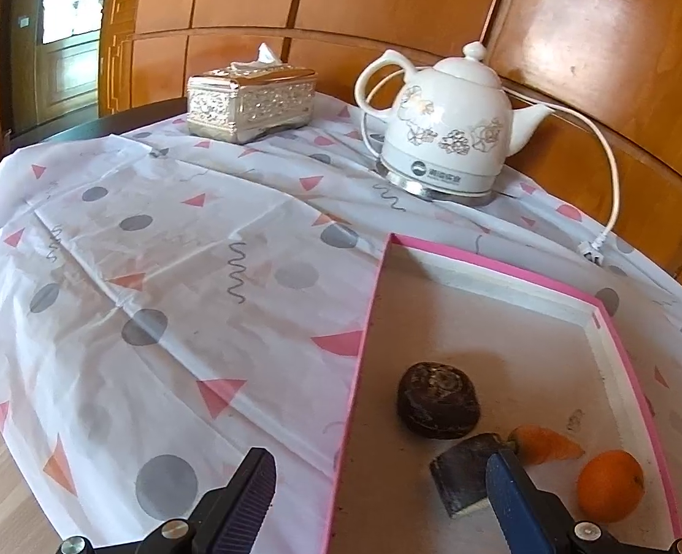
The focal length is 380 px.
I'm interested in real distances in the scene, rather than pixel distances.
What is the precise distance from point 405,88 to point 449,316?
29.3 centimetres

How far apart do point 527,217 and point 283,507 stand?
1.425 feet

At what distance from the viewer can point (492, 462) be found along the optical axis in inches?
3.79

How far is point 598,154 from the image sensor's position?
40.3 cm

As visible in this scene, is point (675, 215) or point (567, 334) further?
point (675, 215)

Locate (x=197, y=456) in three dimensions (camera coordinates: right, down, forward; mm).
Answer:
(-66, 76, 145)

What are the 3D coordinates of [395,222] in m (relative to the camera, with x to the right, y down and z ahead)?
(0.048, -0.050, 0.337)

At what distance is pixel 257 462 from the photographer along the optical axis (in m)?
0.096

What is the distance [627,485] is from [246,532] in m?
0.171

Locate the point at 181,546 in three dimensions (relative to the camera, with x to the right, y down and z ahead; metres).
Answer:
(-0.036, 0.054, 0.059)

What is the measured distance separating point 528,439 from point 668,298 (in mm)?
391

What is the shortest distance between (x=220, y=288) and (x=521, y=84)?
47.4cm

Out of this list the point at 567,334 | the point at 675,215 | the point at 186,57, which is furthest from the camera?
the point at 186,57

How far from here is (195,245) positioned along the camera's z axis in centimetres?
27.7

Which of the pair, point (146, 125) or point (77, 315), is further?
point (146, 125)

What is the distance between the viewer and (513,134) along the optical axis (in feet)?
1.271

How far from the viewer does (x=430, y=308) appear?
0.815 feet

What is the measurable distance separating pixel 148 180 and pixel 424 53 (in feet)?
1.419

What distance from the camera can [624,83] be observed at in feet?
1.120

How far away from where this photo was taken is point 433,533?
129mm

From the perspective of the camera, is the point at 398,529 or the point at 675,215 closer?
the point at 398,529

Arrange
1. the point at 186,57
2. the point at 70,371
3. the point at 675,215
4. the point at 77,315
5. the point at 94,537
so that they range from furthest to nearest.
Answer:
the point at 186,57, the point at 675,215, the point at 77,315, the point at 70,371, the point at 94,537

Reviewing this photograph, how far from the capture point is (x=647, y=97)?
1.073 ft
